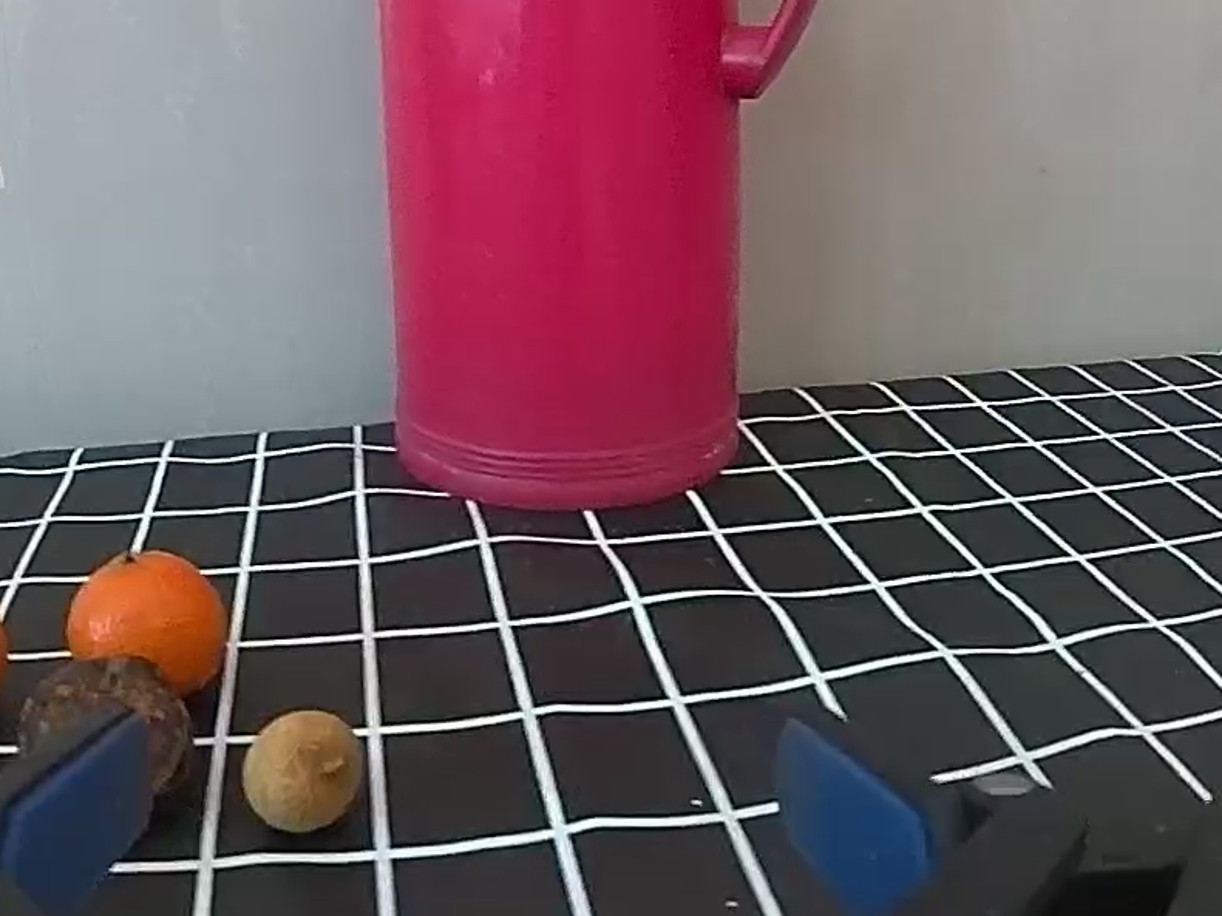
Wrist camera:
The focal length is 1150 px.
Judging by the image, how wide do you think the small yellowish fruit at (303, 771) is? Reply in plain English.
The small yellowish fruit at (303, 771) has a width of 2.6 centimeters.

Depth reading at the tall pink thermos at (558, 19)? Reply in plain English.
The depth of the tall pink thermos at (558, 19) is 34.9 centimeters.

